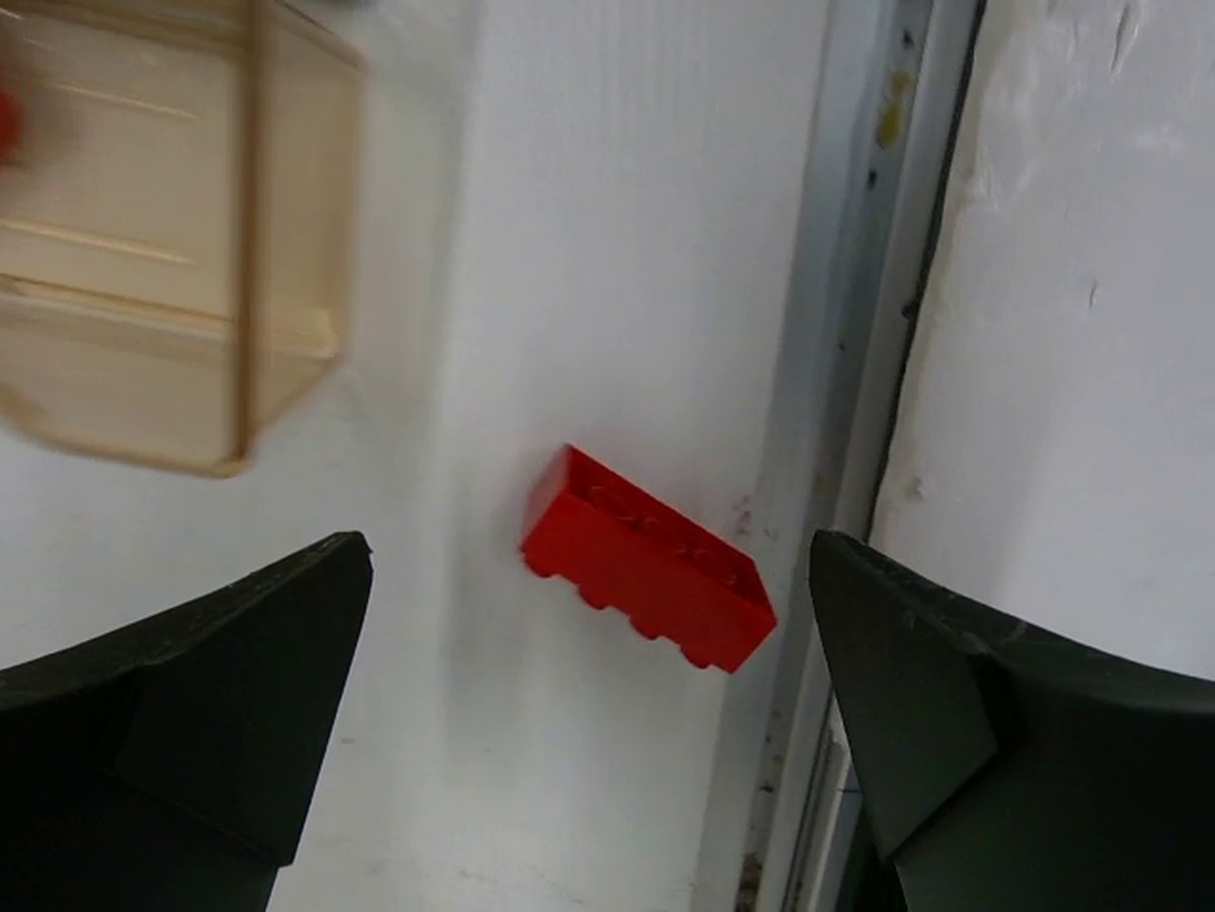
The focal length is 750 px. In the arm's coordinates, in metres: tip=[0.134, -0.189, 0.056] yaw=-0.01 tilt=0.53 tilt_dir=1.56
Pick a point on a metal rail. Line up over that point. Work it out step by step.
Metal rail: pixel (857, 380)
Going straight down, the gripper lands at: (586, 511)
Gap right in the image ≈ 0.073 m
Gap up in the image ≈ 0.019 m
Image right, in the arm's axes = (cos(yaw), sin(yaw)) = (cos(-0.01), sin(-0.01)) = (1.000, -0.010)
Image up, in the arm's axes = (-sin(yaw), cos(yaw)) = (0.010, 1.000)
Move = gap right · image right + gap up · image up = 0.073 · (1.000, -0.010) + 0.019 · (0.010, 1.000) = (0.073, 0.018) m
Goal = tip + move = (0.134, -0.189) + (0.073, 0.018) = (0.207, -0.171) m
Length of the move = √(0.073² + 0.018²) = 0.075 m
Already lined up (within 0.02 m)? 0.075 ≥ 0.02, so no
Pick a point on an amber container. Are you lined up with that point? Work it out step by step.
Amber container: pixel (171, 247)
Going straight down, the gripper lands at: (586, 511)
Gap right in the image ≈ -0.098 m
Gap up in the image ≈ 0.056 m
Image right, in the arm's axes = (cos(yaw), sin(yaw)) = (cos(-0.01), sin(-0.01)) = (1.000, -0.010)
Image up, in the arm's axes = (-sin(yaw), cos(yaw)) = (0.010, 1.000)
Move = gap right · image right + gap up · image up = -0.098 · (1.000, -0.010) + 0.056 · (0.010, 1.000) = (-0.097, 0.057) m
Goal = tip + move = (0.134, -0.189) + (-0.097, 0.057) = (0.037, -0.132) m
Length of the move = √((-0.097)² + 0.057²) = 0.113 m
Lined up (within 0.02 m)? 0.113 ≥ 0.02, so no
